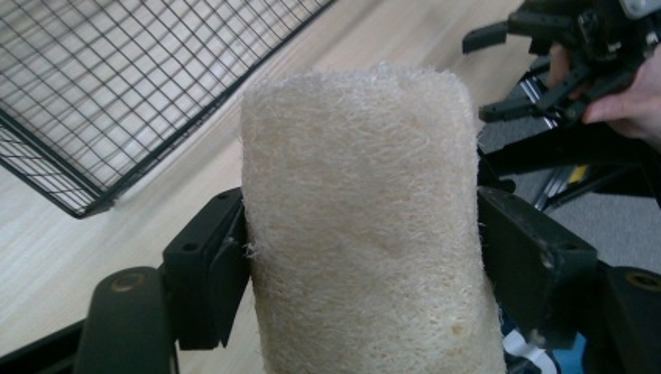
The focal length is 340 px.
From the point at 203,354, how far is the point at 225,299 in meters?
0.239

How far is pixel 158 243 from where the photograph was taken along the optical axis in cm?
25.7

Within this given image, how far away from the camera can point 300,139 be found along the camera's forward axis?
0.238ft

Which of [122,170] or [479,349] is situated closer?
[479,349]

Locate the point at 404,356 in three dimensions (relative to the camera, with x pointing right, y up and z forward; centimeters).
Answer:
(1.6, -3.6, 7.2)

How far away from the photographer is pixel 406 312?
0.072 meters

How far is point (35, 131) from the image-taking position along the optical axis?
8.96 inches

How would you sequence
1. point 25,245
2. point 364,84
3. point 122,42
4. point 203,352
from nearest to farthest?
point 364,84, point 25,245, point 122,42, point 203,352

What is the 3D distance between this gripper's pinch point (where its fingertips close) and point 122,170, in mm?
212

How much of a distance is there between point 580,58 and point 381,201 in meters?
0.304

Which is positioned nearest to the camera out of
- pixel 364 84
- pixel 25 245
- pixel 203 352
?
pixel 364 84

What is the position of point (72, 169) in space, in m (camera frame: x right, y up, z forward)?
(-0.179, 0.012, 0.234)

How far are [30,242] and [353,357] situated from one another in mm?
258

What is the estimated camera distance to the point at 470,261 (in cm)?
7.6

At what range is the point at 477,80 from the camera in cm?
38.5

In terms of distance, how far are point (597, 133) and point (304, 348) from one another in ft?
1.768

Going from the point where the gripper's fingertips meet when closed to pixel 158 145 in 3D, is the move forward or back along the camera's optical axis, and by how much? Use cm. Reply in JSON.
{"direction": "forward", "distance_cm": 14.0}

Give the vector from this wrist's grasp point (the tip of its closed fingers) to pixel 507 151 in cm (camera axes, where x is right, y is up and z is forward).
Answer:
(28.9, 6.5, 45.2)

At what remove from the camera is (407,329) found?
7.2 centimetres

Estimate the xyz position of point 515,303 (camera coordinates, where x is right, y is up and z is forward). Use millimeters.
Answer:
(42, -26, 75)

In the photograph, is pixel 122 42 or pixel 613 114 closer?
pixel 122 42

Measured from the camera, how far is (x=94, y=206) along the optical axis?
195 mm

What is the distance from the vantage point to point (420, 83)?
7.0 cm

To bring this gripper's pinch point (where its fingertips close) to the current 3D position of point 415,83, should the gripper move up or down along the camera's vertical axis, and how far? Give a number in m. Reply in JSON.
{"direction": "up", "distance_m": 0.028}

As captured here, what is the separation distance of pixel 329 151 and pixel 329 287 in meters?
0.029

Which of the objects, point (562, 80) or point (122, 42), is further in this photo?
point (562, 80)

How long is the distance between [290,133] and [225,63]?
0.235m
